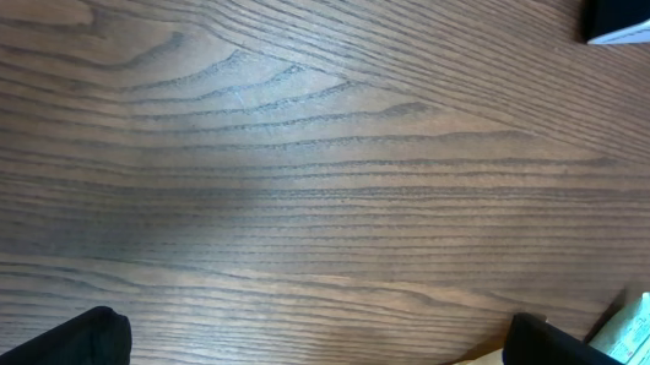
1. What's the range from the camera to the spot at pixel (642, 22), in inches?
9.4 in or so.
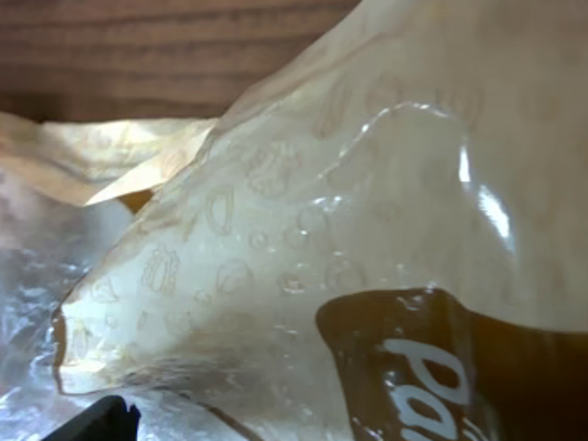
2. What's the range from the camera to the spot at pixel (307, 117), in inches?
3.5 in or so.
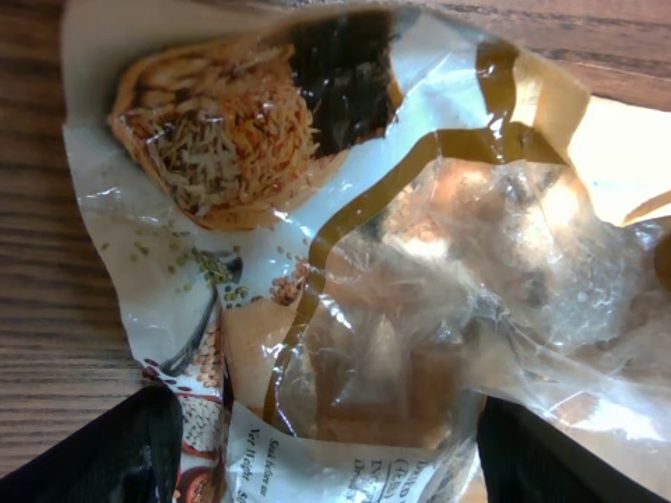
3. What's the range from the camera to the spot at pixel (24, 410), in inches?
4.0 in or so.
